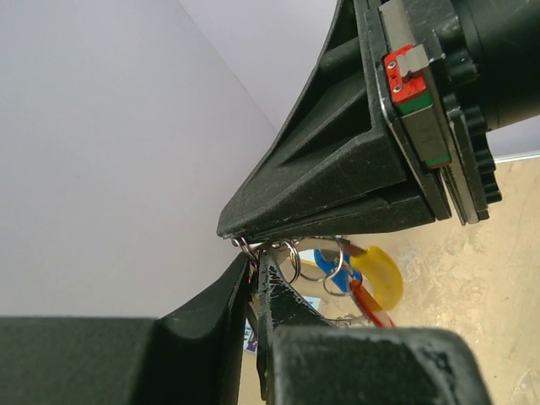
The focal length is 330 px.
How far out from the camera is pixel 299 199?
4.51 inches

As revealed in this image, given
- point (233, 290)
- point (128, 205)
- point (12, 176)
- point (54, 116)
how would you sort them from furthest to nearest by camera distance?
point (128, 205)
point (54, 116)
point (12, 176)
point (233, 290)

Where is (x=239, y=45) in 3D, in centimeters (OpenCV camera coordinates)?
(-8.2, -37.1, 76.0)

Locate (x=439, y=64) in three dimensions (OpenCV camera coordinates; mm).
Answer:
(40, -34, 78)

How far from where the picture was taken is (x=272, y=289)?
0.10 metres

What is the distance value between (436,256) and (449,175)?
1.673 ft

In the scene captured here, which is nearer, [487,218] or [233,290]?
[233,290]

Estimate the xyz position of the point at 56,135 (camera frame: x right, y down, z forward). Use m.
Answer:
(-0.370, -0.119, 0.553)

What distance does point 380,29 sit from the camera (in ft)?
0.33

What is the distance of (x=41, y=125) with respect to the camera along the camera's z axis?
53.8 cm

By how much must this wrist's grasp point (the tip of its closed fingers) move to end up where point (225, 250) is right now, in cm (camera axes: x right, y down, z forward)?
(-10.5, 8.0, 62.1)

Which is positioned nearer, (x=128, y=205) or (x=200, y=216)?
(x=128, y=205)

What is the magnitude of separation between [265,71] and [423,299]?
23.50 inches

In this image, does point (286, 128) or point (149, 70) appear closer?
point (286, 128)

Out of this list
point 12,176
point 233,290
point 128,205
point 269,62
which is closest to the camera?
point 233,290

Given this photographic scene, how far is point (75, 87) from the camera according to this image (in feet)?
1.90

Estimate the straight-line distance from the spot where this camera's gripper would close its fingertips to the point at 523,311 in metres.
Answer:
0.45

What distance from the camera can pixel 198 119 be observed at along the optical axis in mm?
746

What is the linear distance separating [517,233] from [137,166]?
66.9cm

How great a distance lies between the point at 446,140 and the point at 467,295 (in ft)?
1.57

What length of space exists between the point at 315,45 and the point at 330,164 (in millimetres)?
655

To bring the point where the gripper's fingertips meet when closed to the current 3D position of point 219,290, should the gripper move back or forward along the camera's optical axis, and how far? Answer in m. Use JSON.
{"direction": "back", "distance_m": 0.052}

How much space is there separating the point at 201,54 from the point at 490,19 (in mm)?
772

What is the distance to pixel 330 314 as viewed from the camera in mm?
602

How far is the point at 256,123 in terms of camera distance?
86.6 centimetres

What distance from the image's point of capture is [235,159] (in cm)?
81.0

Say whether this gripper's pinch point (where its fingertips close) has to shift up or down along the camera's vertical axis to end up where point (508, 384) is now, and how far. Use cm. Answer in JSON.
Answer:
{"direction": "down", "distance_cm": 18.6}
